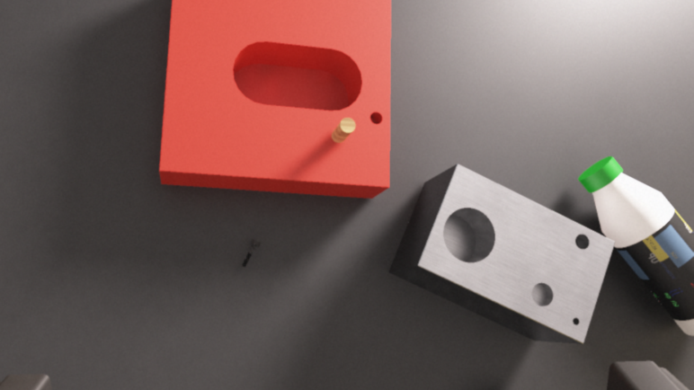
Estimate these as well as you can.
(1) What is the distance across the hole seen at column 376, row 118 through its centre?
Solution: 0.4 inches.
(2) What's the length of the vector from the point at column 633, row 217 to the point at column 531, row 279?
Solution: 4.3 inches.
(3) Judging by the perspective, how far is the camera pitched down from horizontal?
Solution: 72 deg.
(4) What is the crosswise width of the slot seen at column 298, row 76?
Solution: 1.8 inches.
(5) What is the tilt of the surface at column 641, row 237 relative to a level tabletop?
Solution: 49 deg.
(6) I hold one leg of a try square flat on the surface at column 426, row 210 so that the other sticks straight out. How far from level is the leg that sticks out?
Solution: 0 deg.
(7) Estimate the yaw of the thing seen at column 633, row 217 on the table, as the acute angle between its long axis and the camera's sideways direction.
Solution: 50 deg.
